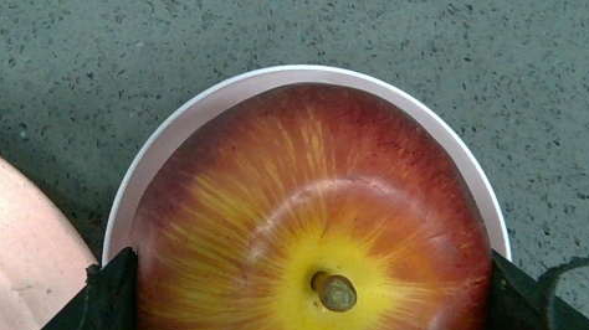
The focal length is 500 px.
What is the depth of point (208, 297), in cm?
8.3
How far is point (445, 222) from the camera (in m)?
0.087
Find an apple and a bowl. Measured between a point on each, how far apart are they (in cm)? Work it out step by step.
Apple: pixel (311, 240), depth ≈ 8.4 cm
Bowl: pixel (234, 91), depth ≈ 15.2 cm
Gap across the image ≈ 4.0 cm
Depth gap = 15.2 - 8.4 = 6.8 cm
Straight-line distance = sqrt(gap across the image^2 + depth gap^2) = sqrt(4.0^2 + 6.8^2) = 7.9 cm
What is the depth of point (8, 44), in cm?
18.9
